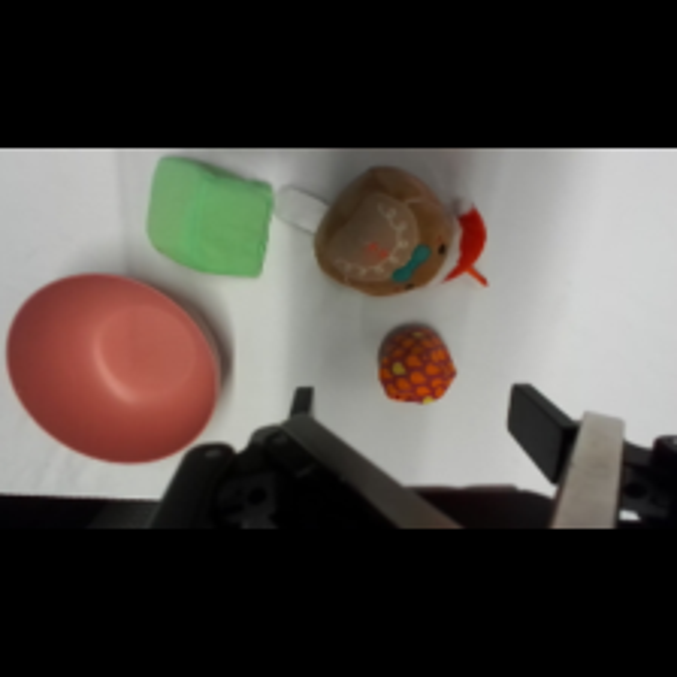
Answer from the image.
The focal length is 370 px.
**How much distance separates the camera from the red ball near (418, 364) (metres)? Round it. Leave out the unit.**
0.32

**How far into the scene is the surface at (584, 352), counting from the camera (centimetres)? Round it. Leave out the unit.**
37

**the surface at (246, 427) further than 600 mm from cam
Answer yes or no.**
no

